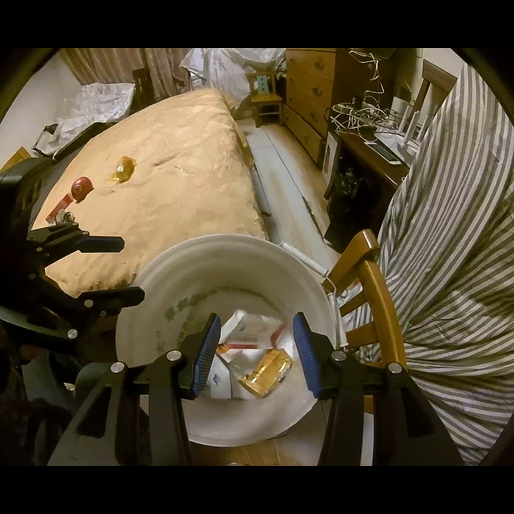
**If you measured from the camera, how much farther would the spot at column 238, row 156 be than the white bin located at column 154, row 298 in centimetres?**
about 15.4 cm

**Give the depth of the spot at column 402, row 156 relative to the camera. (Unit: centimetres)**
about 53.7 cm

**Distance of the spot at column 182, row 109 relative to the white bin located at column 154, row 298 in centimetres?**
about 86.0 cm

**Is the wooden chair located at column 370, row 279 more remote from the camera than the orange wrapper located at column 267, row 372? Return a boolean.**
false

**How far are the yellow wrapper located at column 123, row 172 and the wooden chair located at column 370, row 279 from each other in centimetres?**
about 62.3 cm

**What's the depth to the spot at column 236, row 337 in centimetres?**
about 30.8 cm

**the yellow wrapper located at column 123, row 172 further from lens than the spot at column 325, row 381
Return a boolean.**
true

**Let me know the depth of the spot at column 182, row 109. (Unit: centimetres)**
about 63.6 cm

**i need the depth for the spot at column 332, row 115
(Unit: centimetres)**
about 72.5 cm

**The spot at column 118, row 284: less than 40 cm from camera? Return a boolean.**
true

